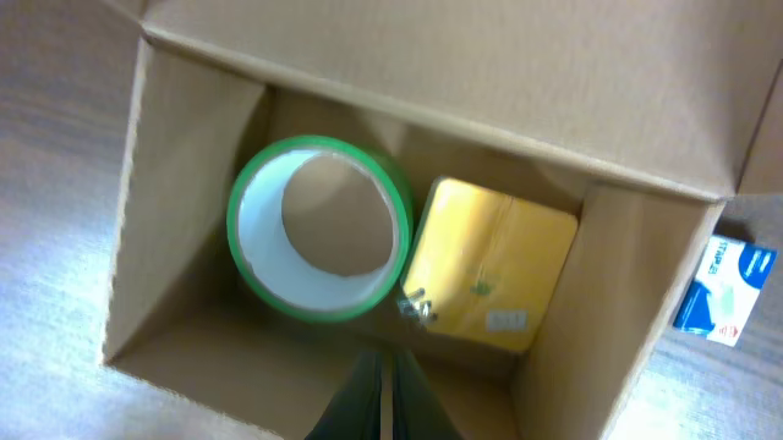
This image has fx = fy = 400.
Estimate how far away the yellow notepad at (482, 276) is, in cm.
21.7
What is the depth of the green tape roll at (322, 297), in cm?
19.2
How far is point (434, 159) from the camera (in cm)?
22.3
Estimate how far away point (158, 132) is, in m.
0.15
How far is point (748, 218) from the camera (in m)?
0.20
